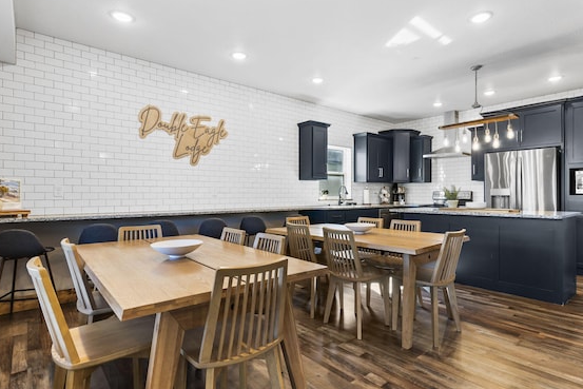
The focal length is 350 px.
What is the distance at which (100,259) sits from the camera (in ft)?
7.52

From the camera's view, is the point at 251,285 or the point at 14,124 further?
the point at 14,124

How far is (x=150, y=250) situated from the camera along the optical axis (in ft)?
8.63

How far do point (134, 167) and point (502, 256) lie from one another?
452 centimetres

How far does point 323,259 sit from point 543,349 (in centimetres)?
199

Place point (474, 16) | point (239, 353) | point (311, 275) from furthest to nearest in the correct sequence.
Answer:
point (474, 16), point (311, 275), point (239, 353)

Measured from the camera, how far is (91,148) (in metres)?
4.06

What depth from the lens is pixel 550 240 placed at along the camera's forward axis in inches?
141

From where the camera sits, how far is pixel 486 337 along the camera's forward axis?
2.76 m

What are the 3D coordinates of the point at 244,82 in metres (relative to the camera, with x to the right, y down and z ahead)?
(-0.70, -1.67, 5.23)

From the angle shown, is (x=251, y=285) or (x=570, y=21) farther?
(x=570, y=21)

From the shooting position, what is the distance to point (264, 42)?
151 inches

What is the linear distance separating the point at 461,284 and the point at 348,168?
3.36 m

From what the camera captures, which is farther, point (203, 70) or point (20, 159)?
point (203, 70)

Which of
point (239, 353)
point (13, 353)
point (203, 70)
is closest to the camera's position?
point (239, 353)

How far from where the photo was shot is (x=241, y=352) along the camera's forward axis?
159 cm

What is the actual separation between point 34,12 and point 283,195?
12.6 ft

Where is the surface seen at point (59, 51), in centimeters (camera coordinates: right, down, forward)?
(-251, -155, 386)

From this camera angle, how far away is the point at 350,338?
2776mm

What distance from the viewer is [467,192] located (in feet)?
22.2

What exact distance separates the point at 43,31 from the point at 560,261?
5861mm

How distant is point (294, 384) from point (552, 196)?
16.8 feet

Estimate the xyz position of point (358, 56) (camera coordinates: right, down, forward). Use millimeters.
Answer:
(817, -1664, 4157)
